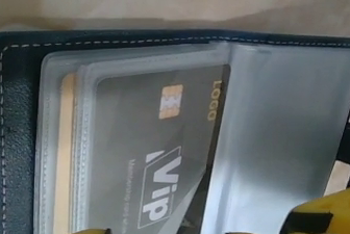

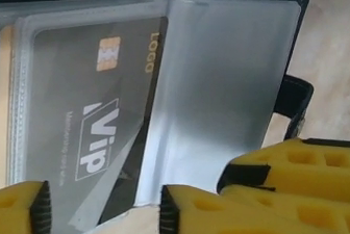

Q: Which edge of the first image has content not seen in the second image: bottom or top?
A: top
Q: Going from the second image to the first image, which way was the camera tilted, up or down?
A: up
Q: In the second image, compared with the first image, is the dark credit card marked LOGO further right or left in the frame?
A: left
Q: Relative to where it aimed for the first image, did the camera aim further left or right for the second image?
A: right
